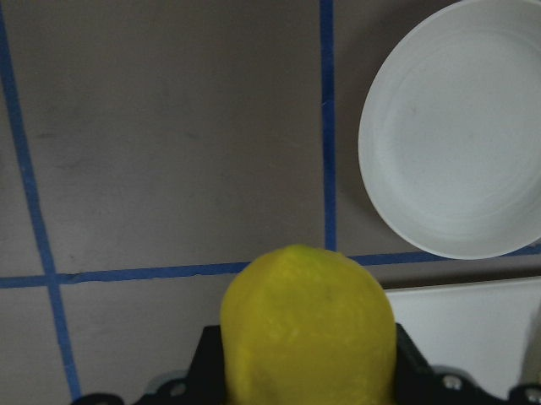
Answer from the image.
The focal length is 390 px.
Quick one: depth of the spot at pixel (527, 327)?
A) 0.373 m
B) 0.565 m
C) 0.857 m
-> A
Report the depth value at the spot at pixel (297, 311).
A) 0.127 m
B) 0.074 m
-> A
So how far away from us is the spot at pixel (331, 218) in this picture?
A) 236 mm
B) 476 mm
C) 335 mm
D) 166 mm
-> C
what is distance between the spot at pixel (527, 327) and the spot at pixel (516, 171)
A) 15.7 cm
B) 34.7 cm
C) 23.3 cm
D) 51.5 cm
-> A
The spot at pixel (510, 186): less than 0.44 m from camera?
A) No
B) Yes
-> B
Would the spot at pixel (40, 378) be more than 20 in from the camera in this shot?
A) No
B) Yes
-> A
